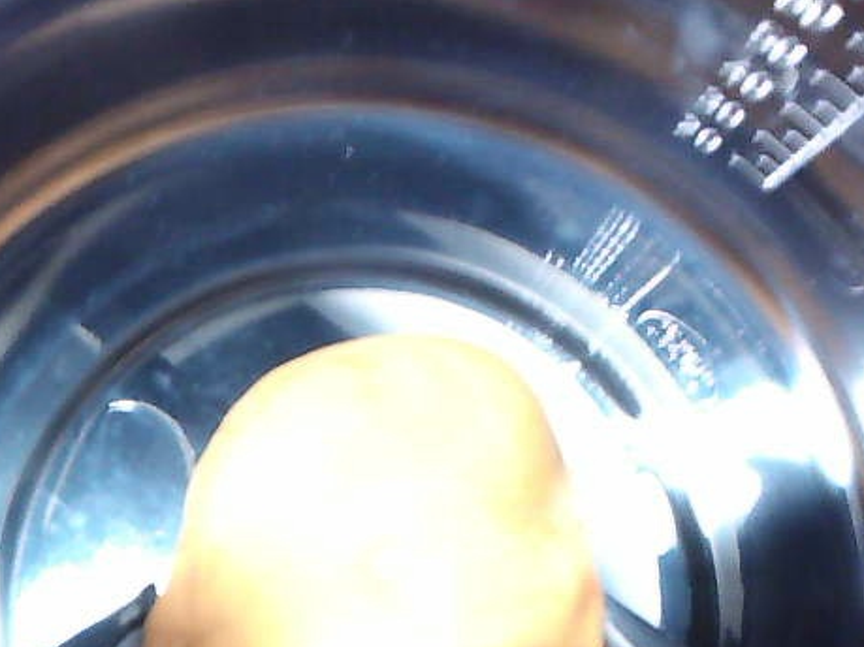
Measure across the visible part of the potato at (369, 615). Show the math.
Physical span ≈ 5.8 cm
Edge pixels: (151, 615), (603, 615)
Span in pixels = 603 − 151 = 452 px
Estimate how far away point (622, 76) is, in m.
0.124
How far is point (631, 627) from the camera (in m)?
0.124
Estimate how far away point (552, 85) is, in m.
0.131
